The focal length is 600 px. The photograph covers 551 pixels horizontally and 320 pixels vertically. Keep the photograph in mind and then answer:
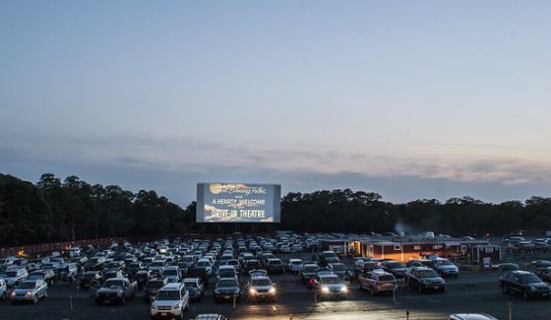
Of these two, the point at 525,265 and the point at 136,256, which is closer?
the point at 525,265

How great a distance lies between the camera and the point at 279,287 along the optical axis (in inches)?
1747

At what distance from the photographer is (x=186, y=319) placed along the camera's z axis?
28.6m

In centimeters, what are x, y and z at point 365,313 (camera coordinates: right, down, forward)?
(451, 770, 3011)

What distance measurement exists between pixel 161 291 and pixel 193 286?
6912 mm

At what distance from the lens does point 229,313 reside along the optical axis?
30678mm

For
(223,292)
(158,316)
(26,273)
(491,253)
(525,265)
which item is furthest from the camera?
(491,253)

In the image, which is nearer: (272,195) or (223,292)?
(223,292)

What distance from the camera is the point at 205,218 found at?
211ft

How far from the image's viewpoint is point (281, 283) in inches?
1876

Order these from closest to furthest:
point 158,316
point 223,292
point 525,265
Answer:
1. point 158,316
2. point 223,292
3. point 525,265

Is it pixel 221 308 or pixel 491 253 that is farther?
pixel 491 253

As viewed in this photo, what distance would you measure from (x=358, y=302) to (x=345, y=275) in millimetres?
13587

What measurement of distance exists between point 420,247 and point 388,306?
1376 inches

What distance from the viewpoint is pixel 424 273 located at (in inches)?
1548

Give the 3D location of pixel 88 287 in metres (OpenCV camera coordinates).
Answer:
(-13.86, 9.39, 43.68)

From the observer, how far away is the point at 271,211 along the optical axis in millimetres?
64746

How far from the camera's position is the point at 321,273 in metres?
41.0

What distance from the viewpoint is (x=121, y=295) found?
34323 mm

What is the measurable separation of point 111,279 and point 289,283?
53.7ft

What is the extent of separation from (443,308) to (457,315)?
13.9m

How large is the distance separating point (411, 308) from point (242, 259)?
117ft

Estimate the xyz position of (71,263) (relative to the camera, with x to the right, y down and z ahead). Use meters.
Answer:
(-18.91, 9.58, 54.71)
